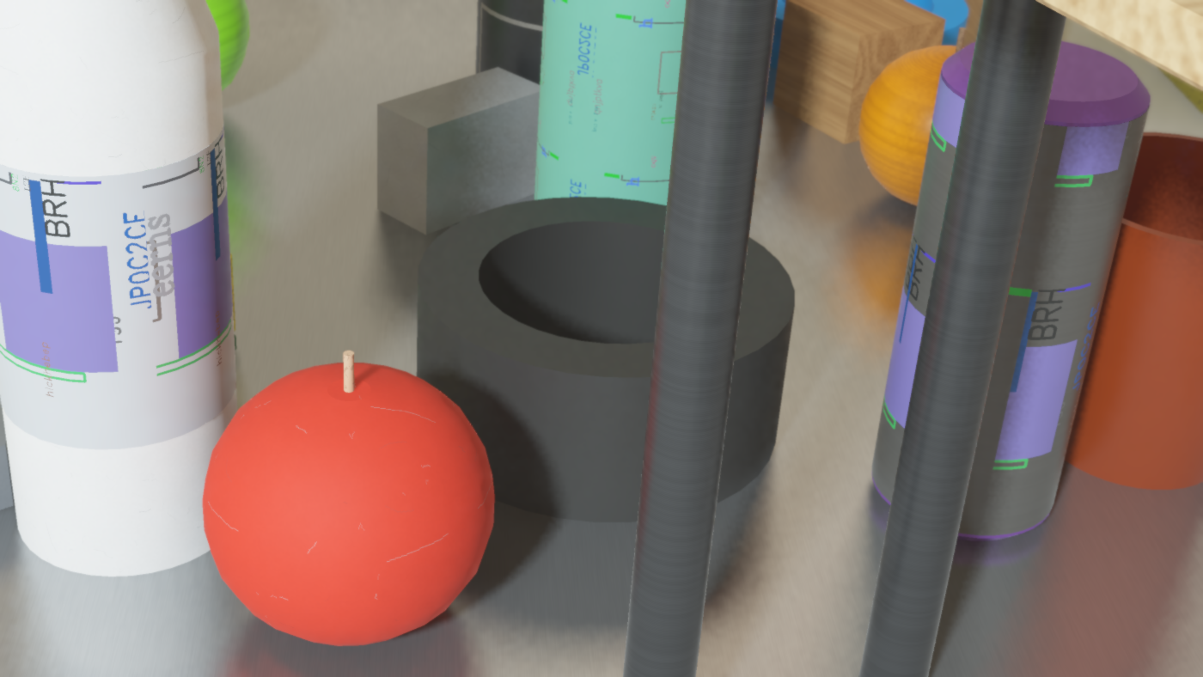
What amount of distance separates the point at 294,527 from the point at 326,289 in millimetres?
206

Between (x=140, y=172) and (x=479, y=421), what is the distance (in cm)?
12.7

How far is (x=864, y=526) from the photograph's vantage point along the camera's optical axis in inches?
19.27

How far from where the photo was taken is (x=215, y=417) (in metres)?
0.45

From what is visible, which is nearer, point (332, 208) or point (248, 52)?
point (332, 208)

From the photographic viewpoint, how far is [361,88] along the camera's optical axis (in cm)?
74.4

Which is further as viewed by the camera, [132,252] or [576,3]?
[576,3]

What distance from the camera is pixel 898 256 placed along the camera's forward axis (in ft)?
2.10

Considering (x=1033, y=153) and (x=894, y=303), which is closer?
(x=1033, y=153)

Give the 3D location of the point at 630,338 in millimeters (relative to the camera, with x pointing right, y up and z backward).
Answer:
(9, 0, -559)

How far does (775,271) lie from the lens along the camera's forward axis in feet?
1.70

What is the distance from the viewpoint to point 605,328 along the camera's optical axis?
559 millimetres

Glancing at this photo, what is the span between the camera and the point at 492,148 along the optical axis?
0.64 meters

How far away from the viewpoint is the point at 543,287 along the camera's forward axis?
54.6 centimetres

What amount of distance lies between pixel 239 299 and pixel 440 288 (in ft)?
0.37

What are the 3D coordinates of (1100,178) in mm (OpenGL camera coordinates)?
(125, 40, -428)

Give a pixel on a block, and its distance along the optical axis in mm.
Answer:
(844,56), 713 mm

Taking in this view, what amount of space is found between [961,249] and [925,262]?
0.10 meters
